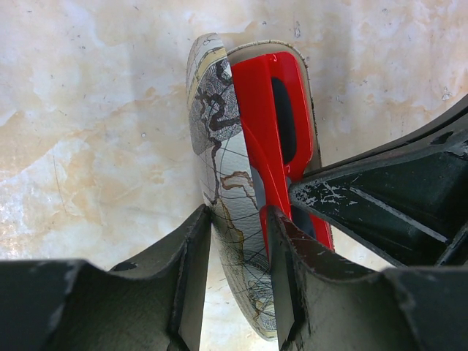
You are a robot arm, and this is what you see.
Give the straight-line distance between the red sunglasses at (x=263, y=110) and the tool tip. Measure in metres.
0.054 metres
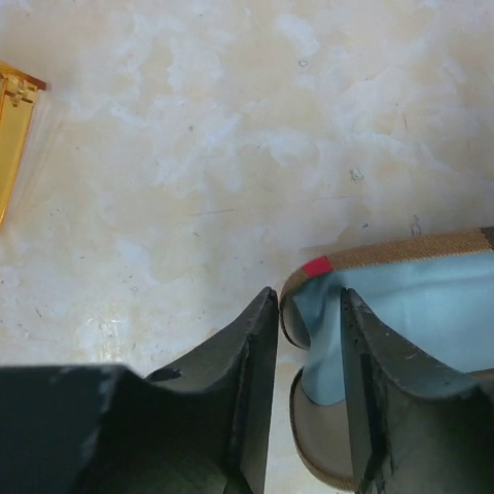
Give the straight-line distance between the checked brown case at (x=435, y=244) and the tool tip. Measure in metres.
0.049 metres
